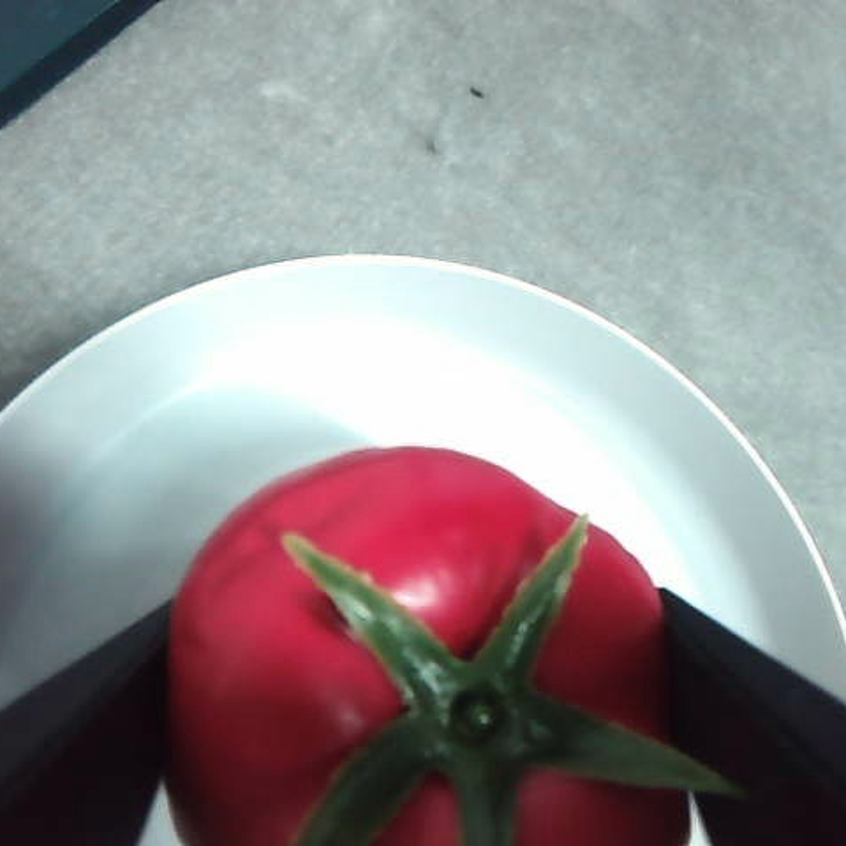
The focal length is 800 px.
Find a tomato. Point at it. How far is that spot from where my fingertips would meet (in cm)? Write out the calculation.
Where the fingertips would meet: at (430, 616), depth ≈ 12.3 cm
Tomato: at (353, 730), depth ≈ 8.4 cm
Ahead = object depth - fingertip depth = 8.4 - 12.3 = -3.9 cm
Right of the fingertips ≈ -0.8 cm
Down from the fingertips ≈ 0.2 cm
Total distance = sqrt(ahead^2 + right^2 + down^2) = sqrt((-3.9)^2 + (-0.8)^2 + 0.2^2) = 4.0 cm
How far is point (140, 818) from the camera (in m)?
0.10
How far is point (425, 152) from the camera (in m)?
0.21
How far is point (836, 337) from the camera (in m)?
0.23
